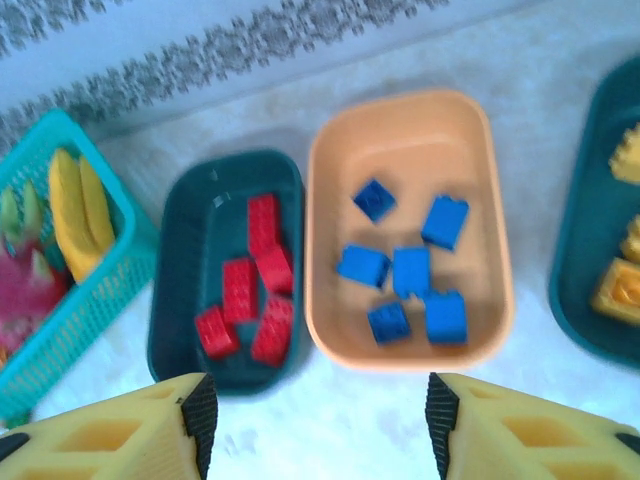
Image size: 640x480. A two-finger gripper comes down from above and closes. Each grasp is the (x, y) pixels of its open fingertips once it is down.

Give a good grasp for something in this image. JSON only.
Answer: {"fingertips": [[358, 224], [396, 188]]}

